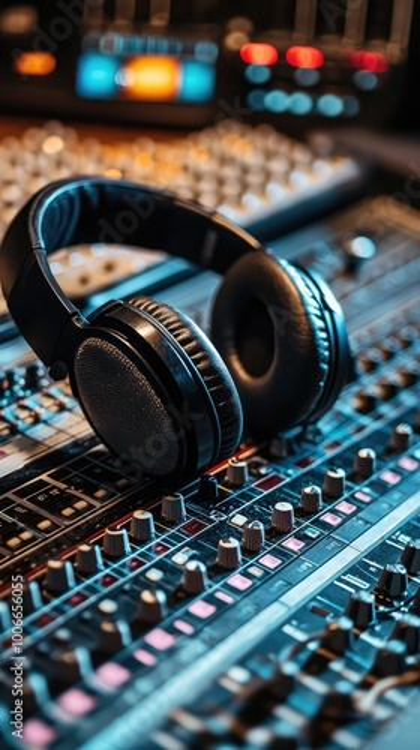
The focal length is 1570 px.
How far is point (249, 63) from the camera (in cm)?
112.3
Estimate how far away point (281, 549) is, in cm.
75.2
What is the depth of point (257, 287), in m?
0.81
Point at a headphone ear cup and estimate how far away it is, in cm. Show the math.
Location: (279, 342)
Opposite edges: (254, 254), (302, 423)
Size in pixels = sqrt((302 - 254)^2 + (423 - 254)^2) = 176 px
Real size: about 9.0 cm
Distance = focal length * real size / size in pixels = 1570 * 9.0 / 176 = 80.3 cm
